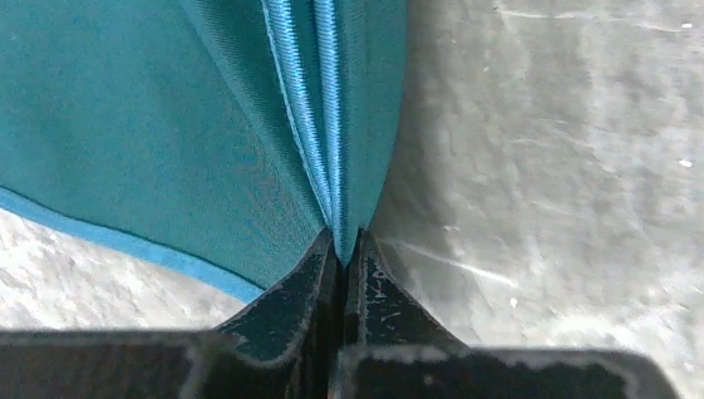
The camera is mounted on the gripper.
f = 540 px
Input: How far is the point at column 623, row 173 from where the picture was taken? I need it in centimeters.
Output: ~13.3 centimeters
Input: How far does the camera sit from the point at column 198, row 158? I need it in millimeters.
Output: ~174 millimeters
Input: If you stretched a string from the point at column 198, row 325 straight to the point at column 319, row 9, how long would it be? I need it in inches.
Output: ~5.4 inches
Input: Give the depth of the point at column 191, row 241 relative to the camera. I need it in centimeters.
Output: ~19.0 centimeters
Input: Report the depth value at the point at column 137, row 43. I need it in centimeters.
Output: ~16.4 centimeters
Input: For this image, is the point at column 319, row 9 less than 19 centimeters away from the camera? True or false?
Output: True
